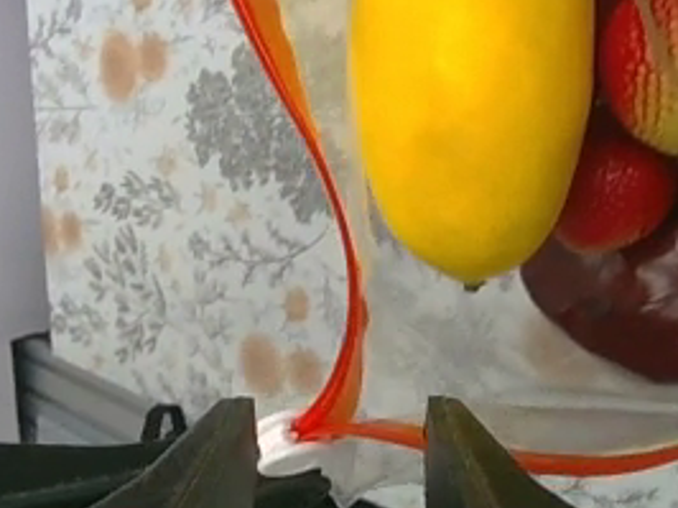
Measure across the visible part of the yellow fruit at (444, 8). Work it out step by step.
Real size ≈ 5.2 cm
Edge pixels: (353, 8), (592, 8)
Apparent size = 592 - 353 = 239 px
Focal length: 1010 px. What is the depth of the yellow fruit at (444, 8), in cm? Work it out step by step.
Distance = focal length · real size / apparent size = 1010 · 5.2 / 239 = 22.0 cm
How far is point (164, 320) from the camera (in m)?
0.67
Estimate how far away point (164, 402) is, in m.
0.69
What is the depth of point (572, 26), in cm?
20.7
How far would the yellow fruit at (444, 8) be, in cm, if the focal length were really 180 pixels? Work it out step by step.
Distance = focal length · real size / apparent size = 180 · 5.2 / 239 = 3.9 cm
